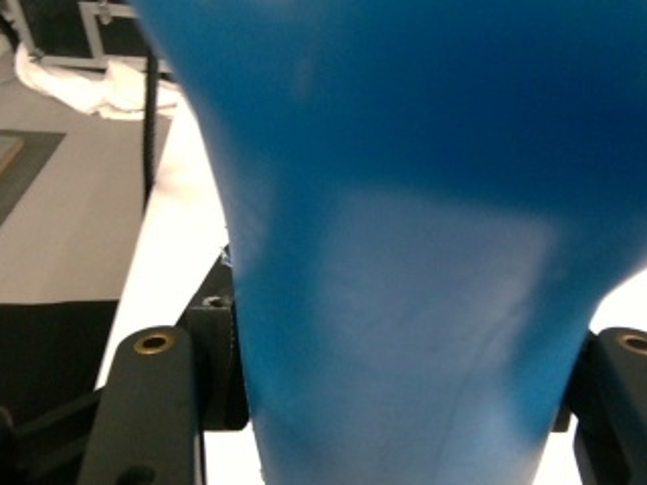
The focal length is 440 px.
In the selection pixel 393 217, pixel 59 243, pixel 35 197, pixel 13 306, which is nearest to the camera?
pixel 393 217

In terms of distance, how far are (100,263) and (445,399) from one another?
4.127ft

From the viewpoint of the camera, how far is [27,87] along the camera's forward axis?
70.61 inches

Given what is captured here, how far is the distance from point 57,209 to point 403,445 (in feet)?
4.84

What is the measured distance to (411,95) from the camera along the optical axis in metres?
0.04

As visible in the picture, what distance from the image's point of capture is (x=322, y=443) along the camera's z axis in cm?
7.4

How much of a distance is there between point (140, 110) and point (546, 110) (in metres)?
1.88

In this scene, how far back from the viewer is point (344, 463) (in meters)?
0.08

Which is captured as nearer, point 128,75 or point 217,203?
point 217,203

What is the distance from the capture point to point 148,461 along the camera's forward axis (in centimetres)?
5.0

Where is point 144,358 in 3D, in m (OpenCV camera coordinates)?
(-0.029, 0.019, 0.071)

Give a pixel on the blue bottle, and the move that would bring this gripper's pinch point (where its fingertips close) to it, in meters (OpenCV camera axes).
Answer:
(395,304), offset (-0.001, 0.001, -0.058)

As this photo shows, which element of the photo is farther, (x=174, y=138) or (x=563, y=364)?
(x=174, y=138)

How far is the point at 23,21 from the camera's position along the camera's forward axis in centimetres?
168.2

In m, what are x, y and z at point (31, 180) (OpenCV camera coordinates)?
(-0.919, -0.194, 1.380)

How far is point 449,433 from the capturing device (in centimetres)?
6.9

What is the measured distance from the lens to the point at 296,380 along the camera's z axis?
0.07 meters

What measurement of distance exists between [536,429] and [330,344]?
0.142ft
